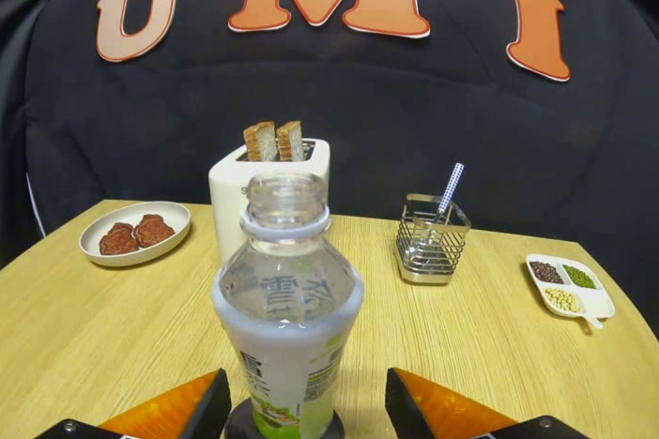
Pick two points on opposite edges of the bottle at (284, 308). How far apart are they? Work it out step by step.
Physical span ≈ 5.4 cm
Edges: (225, 329), (361, 281)
Span in the image = √((361 − 225)² + (329 − 281)²) = 144 px
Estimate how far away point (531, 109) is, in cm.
38.5
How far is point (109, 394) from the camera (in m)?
0.198
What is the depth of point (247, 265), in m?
0.105
